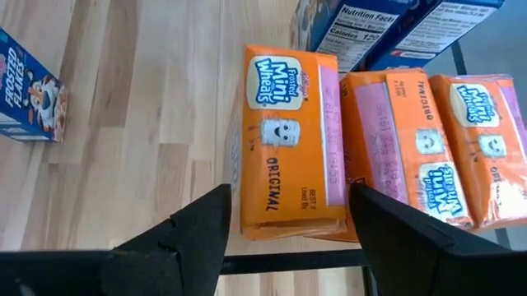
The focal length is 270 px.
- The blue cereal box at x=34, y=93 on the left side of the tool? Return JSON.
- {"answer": true}
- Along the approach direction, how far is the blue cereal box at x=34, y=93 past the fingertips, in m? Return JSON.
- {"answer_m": 0.180}
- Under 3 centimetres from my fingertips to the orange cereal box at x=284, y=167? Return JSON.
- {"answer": true}
